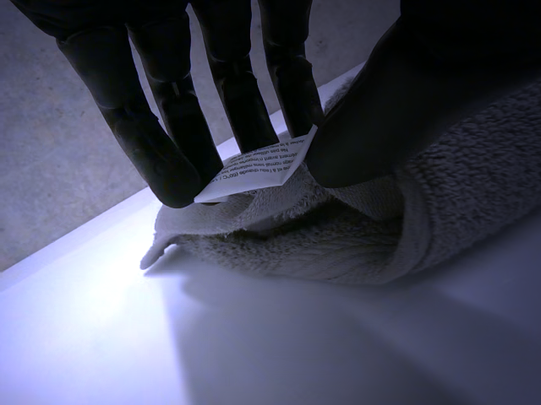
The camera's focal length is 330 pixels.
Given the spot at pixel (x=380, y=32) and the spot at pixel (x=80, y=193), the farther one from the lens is the spot at pixel (x=380, y=32).
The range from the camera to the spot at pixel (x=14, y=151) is 20 inches.
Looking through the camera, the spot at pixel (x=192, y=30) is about 23 inches away.
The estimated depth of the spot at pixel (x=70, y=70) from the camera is 20 inches.
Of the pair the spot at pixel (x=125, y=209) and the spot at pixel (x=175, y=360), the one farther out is the spot at pixel (x=125, y=209).
